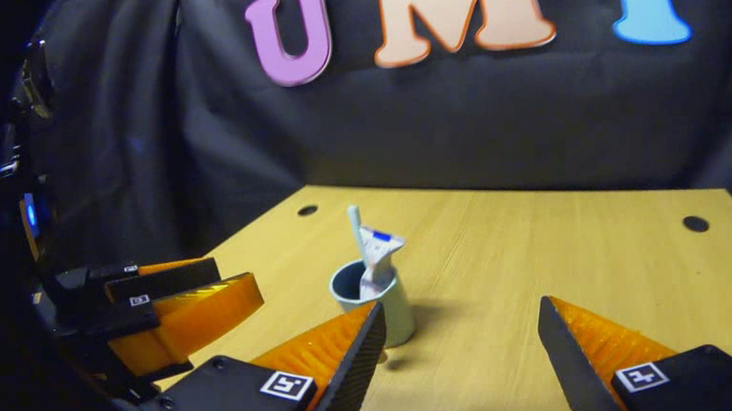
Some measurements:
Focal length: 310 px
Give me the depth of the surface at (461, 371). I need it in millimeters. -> approximately 289 mm
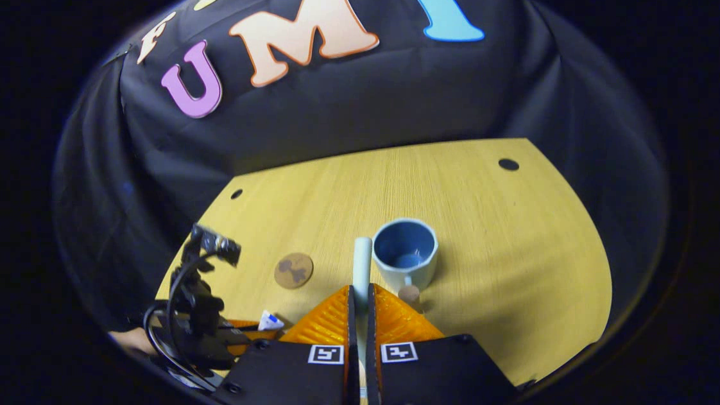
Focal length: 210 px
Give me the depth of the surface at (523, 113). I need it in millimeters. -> approximately 430 mm
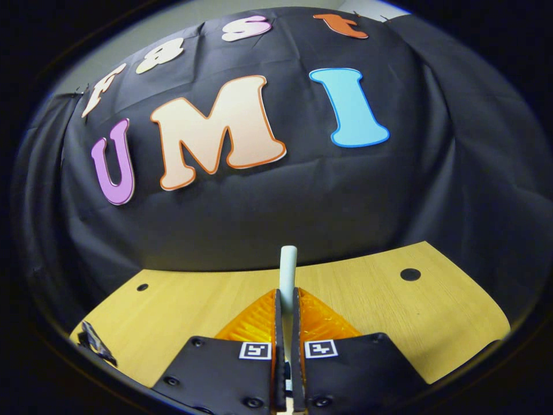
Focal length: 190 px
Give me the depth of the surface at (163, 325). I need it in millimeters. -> approximately 298 mm
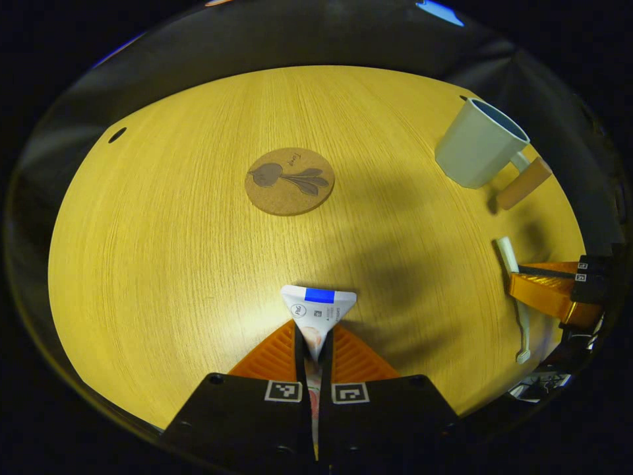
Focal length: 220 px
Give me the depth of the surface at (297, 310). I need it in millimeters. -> approximately 127 mm
